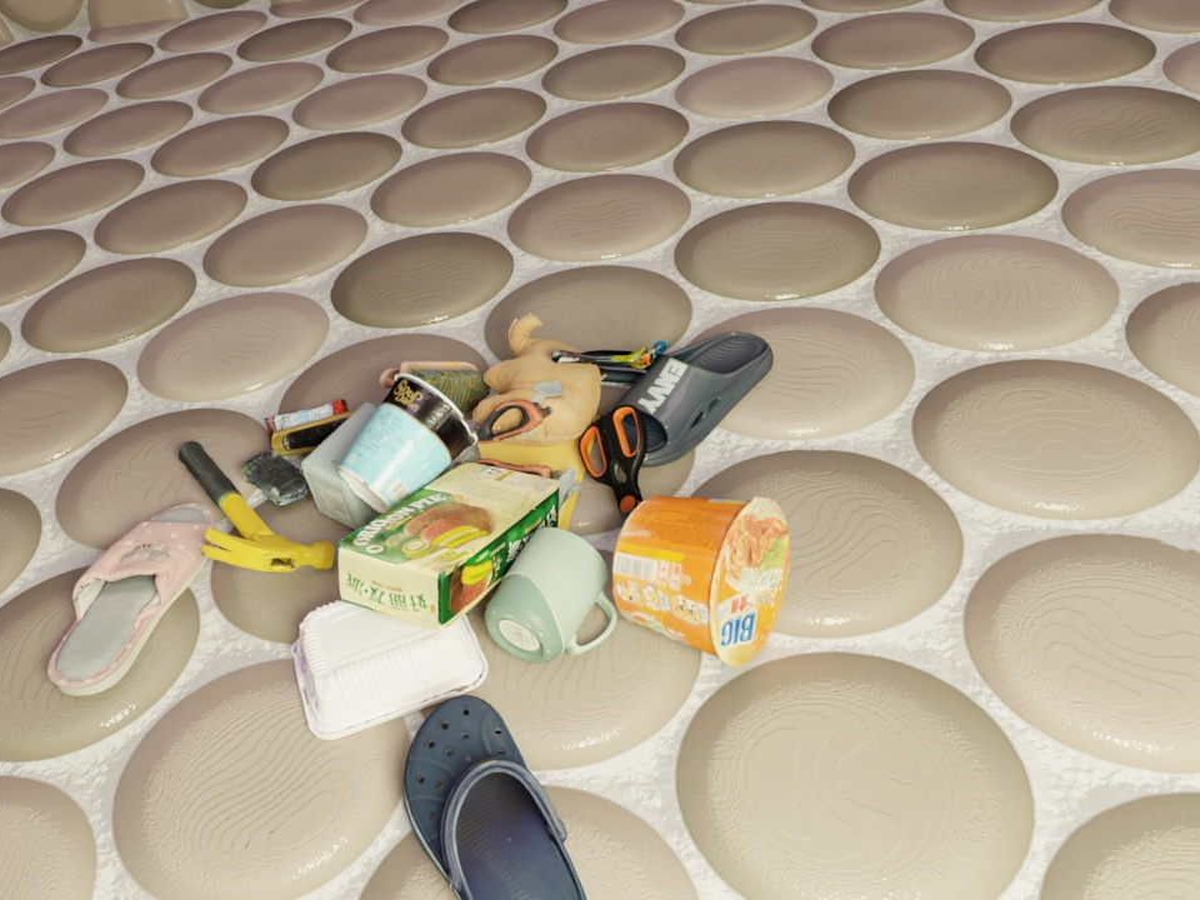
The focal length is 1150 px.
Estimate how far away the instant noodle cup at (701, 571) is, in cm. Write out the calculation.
Edges: (612, 581), (787, 581)
True size ≈ 15.8 cm
Size in pixels = 787 - 612 = 175 px
Depth = focal length * true size / size in pixels = 1150 * 15.8 / 175 = 103.8 cm
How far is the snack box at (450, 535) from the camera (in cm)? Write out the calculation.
Edges: (355, 605), (555, 478)
True size ≈ 22.9 cm
Size in pixels = sqrt((555 - 355)^2 + (605 - 478)^2) = 237 px
Depth = focal length * true size / size in pixels = 1150 * 22.9 / 237 = 111.1 cm
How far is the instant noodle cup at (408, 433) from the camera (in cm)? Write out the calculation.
Edges: (351, 491), (448, 395)
True size ≈ 14.0 cm
Size in pixels = sqrt((448 - 351)^2 + (491 - 395)^2) = 136 px
Depth = focal length * true size / size in pixels = 1150 * 14.0 / 136 = 118.4 cm
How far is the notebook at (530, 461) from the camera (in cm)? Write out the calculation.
Edges: (481, 442), (573, 522)
True size ≈ 13.6 cm
Size in pixels = sqrt((573 - 481)^2 + (522 - 442)^2) = 122 px
Depth = focal length * true size / size in pixels = 1150 * 13.6 / 122 = 128.2 cm
